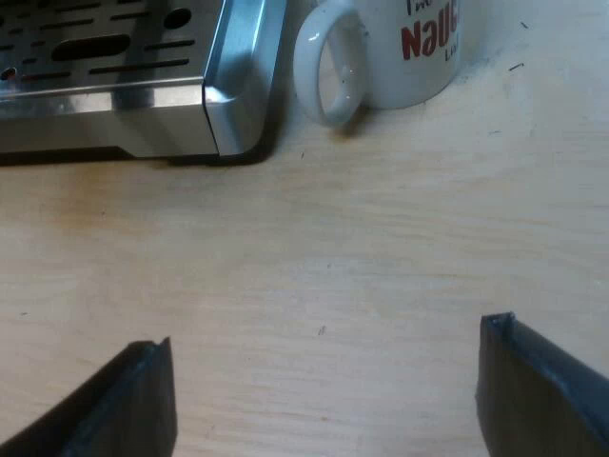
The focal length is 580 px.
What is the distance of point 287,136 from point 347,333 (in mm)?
141

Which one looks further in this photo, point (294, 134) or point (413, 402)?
point (294, 134)

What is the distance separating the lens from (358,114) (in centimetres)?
37.0

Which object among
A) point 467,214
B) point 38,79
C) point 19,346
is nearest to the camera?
point 467,214

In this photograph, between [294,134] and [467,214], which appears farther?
[294,134]

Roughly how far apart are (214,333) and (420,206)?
0.439 ft

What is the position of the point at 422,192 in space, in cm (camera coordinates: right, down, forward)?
(6.2, -2.6, 33.1)

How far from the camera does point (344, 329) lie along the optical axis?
299 mm

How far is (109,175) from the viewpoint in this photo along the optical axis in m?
0.390

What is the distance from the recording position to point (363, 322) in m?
0.299

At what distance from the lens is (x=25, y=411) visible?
31.6 cm

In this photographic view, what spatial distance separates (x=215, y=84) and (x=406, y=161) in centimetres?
11.9

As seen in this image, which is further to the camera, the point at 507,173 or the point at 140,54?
the point at 140,54

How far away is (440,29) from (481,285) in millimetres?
143

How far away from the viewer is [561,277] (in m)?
0.288

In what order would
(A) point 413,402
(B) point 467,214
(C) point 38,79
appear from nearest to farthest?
(A) point 413,402
(B) point 467,214
(C) point 38,79

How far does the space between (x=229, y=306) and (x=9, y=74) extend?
21.4 cm

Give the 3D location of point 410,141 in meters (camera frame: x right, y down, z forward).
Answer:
(0.059, -0.059, 0.351)

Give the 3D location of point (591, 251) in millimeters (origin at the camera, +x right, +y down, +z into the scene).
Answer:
(138, 6, 291)

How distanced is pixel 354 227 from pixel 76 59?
0.210 metres

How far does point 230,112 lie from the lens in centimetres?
33.3

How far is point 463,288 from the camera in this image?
29.7 centimetres

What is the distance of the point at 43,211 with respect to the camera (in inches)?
15.23
